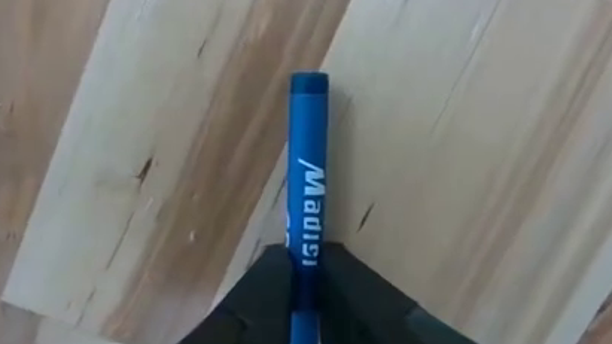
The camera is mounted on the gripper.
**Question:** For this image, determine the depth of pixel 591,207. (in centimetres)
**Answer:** Pixel 591,207 sits about 10.6 cm away.

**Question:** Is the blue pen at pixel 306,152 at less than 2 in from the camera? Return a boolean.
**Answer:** false

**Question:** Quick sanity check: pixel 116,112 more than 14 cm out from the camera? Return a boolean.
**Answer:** false

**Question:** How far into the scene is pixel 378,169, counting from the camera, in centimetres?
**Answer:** That's 9.8 cm.

